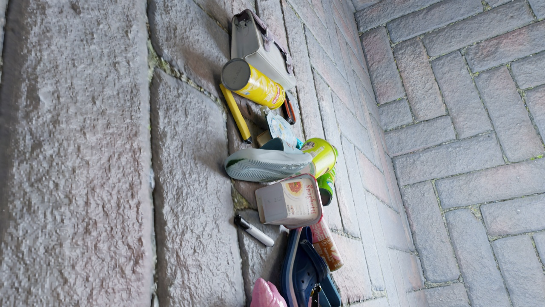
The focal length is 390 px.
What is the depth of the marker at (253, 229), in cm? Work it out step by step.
Edge pixels: (234, 217), (273, 246)
True size parallel to the image plane ≈ 9.6 cm
Apparent size = √((273 - 234)² + (246 - 217)²) = 49 px
Depth = focal length × true size / apparent size = 390 × 9.6 / 49 = 76.4 cm
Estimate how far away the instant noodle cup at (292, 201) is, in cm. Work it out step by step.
Edge pixels: (257, 210), (320, 197)
True size parallel to the image plane ≈ 14.0 cm
Apparent size = √((320 - 257)² + (210 - 197)²) = 64 px
Depth = focal length × true size / apparent size = 390 × 14.0 / 64 = 85.3 cm
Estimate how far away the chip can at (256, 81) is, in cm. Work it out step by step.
Edge pixels: (223, 66), (281, 105)
True size parallel to the image plane ≈ 16.0 cm
Apparent size = √((281 - 223)² + (105 - 66)²) = 70 px
Depth = focal length × true size / apparent size = 390 × 16.0 / 70 = 89.1 cm
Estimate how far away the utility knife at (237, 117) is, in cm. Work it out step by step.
Edge pixels: (222, 84), (249, 144)
True size parallel to the image plane ≈ 14.3 cm
Apparent size = √((249 - 222)² + (144 - 84)²) = 66 px
Depth = focal length × true size / apparent size = 390 × 14.3 / 66 = 84.5 cm
